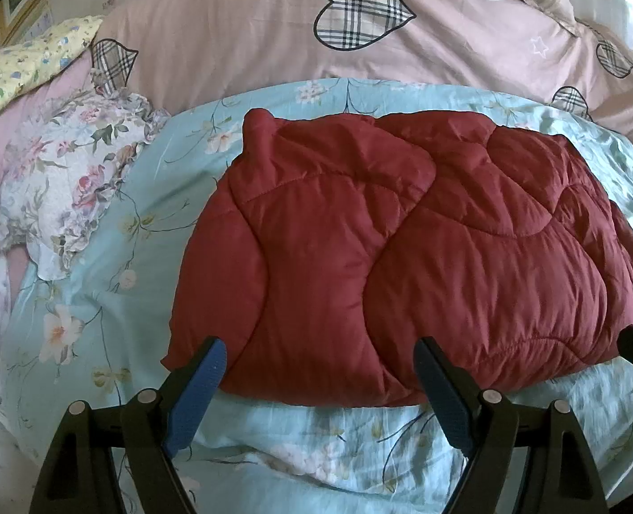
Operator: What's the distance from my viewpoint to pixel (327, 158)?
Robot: ~22.5 centimeters.
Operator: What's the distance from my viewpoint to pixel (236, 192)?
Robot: ~21.9 centimeters.
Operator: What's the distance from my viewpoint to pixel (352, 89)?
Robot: ~42.7 centimeters.
